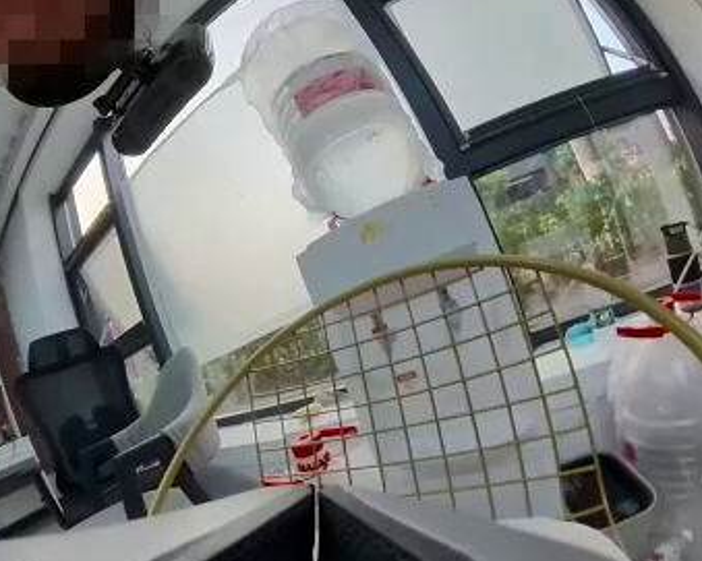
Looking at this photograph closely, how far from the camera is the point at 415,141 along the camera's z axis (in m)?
0.553

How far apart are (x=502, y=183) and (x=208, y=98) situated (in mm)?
1415

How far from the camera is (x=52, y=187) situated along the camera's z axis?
190.9 cm

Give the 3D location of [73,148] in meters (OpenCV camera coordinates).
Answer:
(-1.971, -1.067, 1.735)

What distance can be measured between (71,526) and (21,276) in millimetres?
2320

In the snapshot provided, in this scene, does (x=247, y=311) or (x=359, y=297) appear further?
(x=247, y=311)

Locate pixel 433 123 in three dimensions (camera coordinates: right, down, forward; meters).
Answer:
(0.279, -0.525, 1.009)

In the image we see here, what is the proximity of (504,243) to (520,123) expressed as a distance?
40.7 cm

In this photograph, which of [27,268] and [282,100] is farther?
[27,268]

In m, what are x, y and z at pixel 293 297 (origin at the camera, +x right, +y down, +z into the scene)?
(-0.245, 0.067, 1.311)

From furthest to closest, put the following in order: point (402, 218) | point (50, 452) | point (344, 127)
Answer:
point (50, 452), point (344, 127), point (402, 218)

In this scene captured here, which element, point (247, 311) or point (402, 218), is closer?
point (402, 218)

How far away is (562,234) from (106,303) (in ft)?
8.745

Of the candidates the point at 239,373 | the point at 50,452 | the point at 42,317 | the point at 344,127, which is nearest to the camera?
the point at 239,373

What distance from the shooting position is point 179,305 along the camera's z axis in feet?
5.151

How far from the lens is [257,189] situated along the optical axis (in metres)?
1.339

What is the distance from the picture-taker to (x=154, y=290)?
5.302ft

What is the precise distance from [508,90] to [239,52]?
1.221 meters

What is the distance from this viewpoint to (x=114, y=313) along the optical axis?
6.018 ft

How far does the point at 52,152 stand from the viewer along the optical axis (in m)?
1.636

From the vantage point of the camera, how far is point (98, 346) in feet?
3.829

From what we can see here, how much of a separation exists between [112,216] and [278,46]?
1.719 m

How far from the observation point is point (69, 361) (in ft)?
3.446
